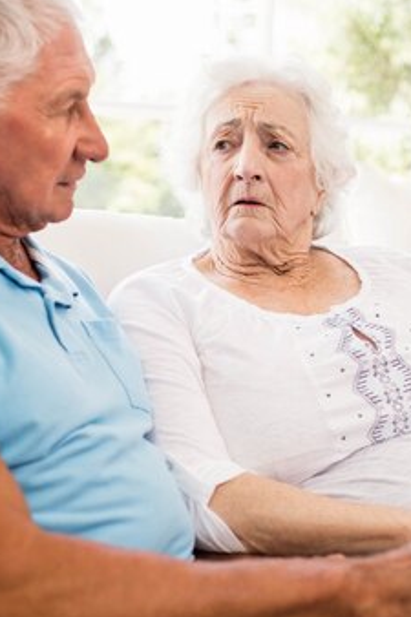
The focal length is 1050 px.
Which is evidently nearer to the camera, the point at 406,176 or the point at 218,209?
the point at 218,209

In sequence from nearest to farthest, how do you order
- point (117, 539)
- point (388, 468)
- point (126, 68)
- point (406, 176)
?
point (117, 539)
point (388, 468)
point (126, 68)
point (406, 176)

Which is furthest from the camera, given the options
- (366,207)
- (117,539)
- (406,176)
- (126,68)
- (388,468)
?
(406,176)

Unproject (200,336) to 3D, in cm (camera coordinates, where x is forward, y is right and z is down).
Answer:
(151, -1, 4)

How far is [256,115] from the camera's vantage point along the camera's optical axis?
1711mm

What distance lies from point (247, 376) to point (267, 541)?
0.85ft

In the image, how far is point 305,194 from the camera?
174cm

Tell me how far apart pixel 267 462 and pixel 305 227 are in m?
0.47

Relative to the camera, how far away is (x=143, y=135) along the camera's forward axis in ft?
10.8

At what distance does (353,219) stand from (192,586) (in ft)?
4.25

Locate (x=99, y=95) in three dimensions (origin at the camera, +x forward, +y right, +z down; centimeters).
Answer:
(279, -27, -54)

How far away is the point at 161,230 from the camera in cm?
182

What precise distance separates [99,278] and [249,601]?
0.88m

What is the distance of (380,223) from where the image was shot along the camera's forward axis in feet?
6.67

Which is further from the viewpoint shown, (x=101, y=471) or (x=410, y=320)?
(x=410, y=320)

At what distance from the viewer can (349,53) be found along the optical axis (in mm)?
3409

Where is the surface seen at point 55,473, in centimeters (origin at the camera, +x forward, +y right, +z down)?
(111, -16, 17)

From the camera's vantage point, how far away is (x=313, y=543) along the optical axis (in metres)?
1.30

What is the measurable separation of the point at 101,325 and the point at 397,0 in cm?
241

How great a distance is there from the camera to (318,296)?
1.65 metres

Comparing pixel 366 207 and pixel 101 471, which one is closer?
pixel 101 471

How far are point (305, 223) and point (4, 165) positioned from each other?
0.69 metres

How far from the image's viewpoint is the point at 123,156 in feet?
11.0
